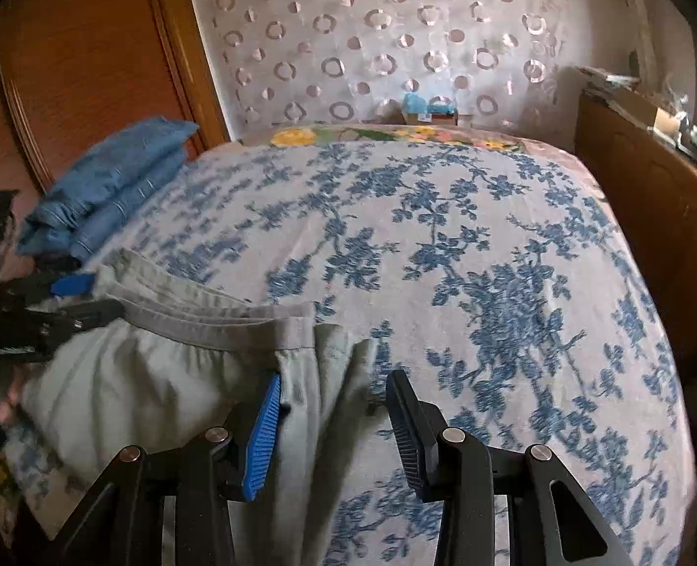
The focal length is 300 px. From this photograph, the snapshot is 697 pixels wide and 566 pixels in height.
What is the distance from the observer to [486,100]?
1.480 m

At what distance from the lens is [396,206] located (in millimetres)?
246

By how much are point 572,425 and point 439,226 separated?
160mm

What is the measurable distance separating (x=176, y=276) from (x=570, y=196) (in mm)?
371

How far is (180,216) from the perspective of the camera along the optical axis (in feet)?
0.985

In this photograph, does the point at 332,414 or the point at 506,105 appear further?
the point at 506,105

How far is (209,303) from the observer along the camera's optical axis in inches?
7.33

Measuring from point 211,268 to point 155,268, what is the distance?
4.9 cm

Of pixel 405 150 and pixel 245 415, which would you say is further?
pixel 405 150

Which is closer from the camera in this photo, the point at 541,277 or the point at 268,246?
the point at 541,277

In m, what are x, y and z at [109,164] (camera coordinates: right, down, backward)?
(-0.321, -0.173, -0.303)

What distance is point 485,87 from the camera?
1430 mm

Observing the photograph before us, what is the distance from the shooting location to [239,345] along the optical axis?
0.148 metres

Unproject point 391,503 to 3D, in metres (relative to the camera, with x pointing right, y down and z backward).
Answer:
(0.018, 0.086, -0.098)

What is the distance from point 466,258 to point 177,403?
0.631ft

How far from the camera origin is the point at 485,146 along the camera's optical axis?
1.013m

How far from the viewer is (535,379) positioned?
0.126 m

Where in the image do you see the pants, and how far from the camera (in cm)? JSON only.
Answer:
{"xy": [141, 386], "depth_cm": 13.9}
